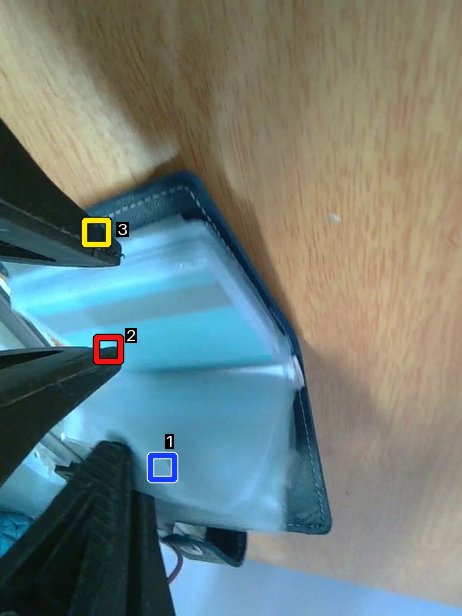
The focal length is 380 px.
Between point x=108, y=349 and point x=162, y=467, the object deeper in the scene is point x=162, y=467.
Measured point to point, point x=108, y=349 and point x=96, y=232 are 27 millimetres apart.
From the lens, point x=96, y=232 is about 78 millimetres away.
